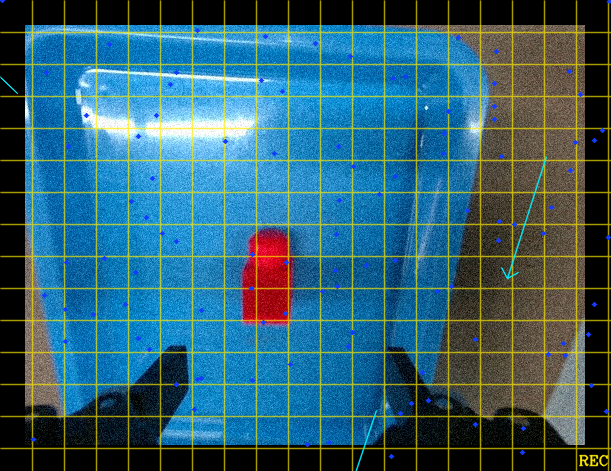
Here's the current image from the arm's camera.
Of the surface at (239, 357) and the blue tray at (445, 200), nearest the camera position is the blue tray at (445, 200).
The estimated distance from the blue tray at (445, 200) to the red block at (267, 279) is 11.9 centimetres.
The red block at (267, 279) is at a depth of 21.1 centimetres.
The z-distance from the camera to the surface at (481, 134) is 18.8 centimetres.
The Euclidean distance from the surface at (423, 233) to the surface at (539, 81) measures 11.7 centimetres.
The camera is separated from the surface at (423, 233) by 22.4 centimetres.
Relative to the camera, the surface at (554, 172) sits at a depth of 22.6 centimetres.
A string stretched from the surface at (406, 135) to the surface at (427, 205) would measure 4.7 centimetres.
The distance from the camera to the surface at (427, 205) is 21.9 centimetres.
